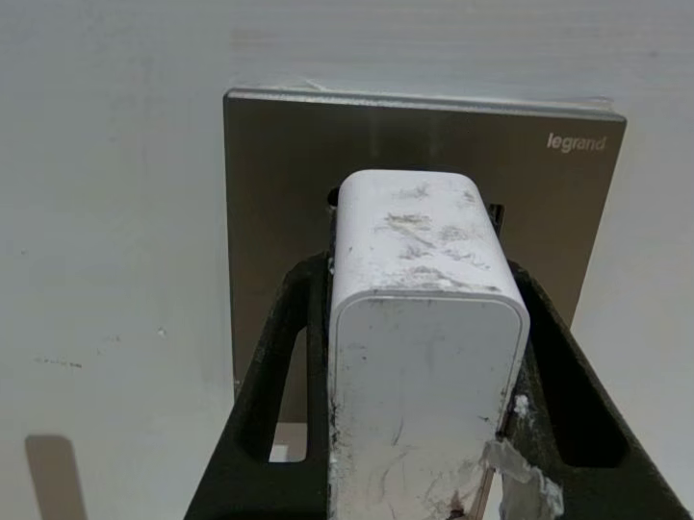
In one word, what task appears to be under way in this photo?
Plugging
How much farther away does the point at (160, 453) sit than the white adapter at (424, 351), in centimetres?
8.8 centimeters
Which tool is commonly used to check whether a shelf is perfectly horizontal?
A spirit level
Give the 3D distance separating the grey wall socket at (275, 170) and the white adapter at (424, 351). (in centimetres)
6.0 centimeters
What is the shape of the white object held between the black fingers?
Rectangular block with rounded edges
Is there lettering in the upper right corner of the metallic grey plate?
Yes, there is lettering in the upper right corner of the plate.
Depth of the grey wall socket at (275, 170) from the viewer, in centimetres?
13.8 centimeters
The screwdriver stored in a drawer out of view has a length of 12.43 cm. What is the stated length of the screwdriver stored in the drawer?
The stated length of the screwdriver is 12.43 cm.
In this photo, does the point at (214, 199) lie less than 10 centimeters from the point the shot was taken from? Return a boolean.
false
